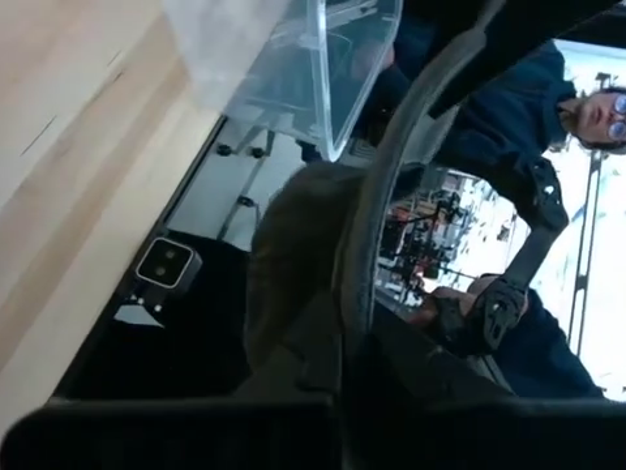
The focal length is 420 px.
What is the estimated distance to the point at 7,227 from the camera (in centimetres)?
27.4

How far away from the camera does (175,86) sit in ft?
1.296

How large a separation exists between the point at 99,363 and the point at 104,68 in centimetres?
26.6

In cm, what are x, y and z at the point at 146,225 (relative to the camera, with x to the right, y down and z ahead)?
(-16.2, -0.9, 41.1)

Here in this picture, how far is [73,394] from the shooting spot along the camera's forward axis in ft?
1.235

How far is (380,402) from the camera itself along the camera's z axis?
78 millimetres

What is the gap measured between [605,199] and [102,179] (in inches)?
129.68

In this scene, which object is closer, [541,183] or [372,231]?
[372,231]

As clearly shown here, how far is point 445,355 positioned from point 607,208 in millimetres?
3366

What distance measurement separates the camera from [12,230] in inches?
10.94

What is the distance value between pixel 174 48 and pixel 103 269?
206 millimetres

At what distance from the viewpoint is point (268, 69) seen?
35.3 centimetres

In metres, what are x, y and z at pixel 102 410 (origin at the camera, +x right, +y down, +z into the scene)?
(-0.018, 0.015, 0.035)

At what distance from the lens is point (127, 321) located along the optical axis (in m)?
0.423

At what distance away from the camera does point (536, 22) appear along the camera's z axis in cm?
11.3

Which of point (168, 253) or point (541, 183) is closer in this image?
point (168, 253)

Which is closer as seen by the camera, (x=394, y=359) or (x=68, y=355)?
(x=394, y=359)

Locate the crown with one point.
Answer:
[291,263]
